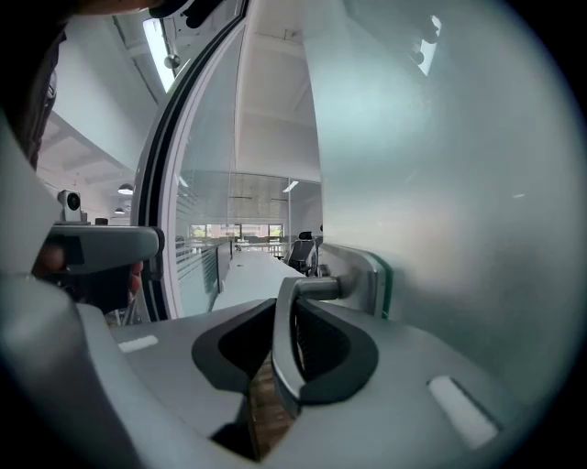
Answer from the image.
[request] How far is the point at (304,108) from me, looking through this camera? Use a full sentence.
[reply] From the lens, the point at (304,108) is about 2.39 m away.
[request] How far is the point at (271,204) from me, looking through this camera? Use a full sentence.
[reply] From the lens, the point at (271,204) is about 3.28 m away.
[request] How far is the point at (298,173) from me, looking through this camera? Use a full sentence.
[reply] From the lens, the point at (298,173) is about 3.26 m away.
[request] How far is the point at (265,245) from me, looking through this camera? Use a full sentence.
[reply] From the lens, the point at (265,245) is about 3.32 m away.
